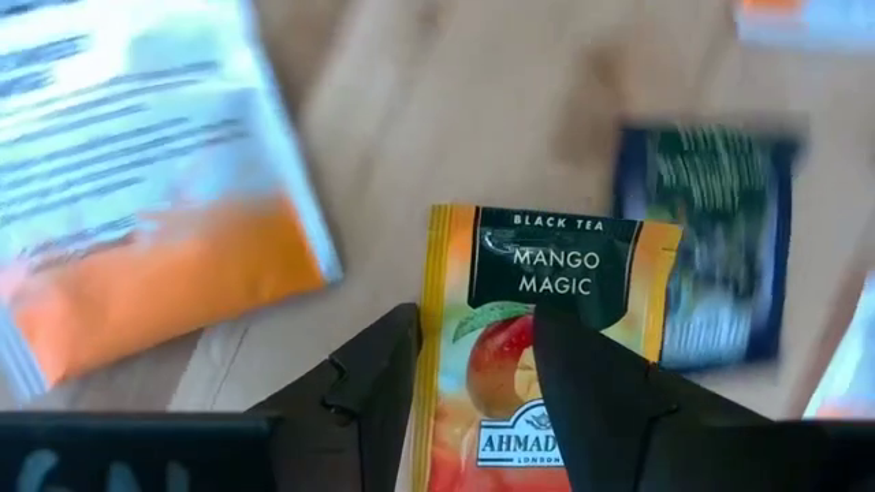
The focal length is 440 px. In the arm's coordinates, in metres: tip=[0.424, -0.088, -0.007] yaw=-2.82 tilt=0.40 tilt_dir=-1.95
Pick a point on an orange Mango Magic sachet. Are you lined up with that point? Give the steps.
Orange Mango Magic sachet: pixel (499, 369)
Spot straight below the gripper: (481, 326)
Offset right in the image ≈ 0.001 m
Offset up in the image ≈ -0.008 m
Image right, in the arm's axes = (cos(yaw), sin(yaw)) = (cos(-2.82), sin(-2.82)) = (-0.949, -0.316)
Image up, in the arm's axes = (-sin(yaw), cos(yaw)) = (0.316, -0.949)
Move = offset right × image right + offset up × image up = 0.001 × (-0.949, -0.316) + (-0.008) × (0.316, -0.949) = (-0.003, 0.007) m
Target = tip + move = (0.424, -0.088) + (-0.003, 0.007) = (0.421, -0.081) m
Length of the move = √((-0.003)² + 0.007²) = 0.008 m
Lined up (within 0.02 m)? 0.008 < 0.02, so yes
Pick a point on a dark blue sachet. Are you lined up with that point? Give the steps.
Dark blue sachet: pixel (711, 246)
Spot straight below the gripper: (481, 326)
Offset right in the image ≈ 0.051 m
Offset up in the image ≈ 0.020 m
Image right, in the arm's axes = (cos(yaw), sin(yaw)) = (cos(-2.82), sin(-2.82)) = (-0.949, -0.316)
Image up, in the arm's axes = (-sin(yaw), cos(yaw)) = (0.316, -0.949)
Move = offset right × image right + offset up × image up = 0.051 × (-0.949, -0.316) + 0.020 × (0.316, -0.949) = (-0.042, -0.035) m
Target = tip + move = (0.424, -0.088) + (-0.042, -0.035) = (0.382, -0.123) m
Length of the move = √((-0.042)² + (-0.035)²) = 0.055 m
Lined up (within 0.02 m)? 0.055 ≥ 0.02, so no
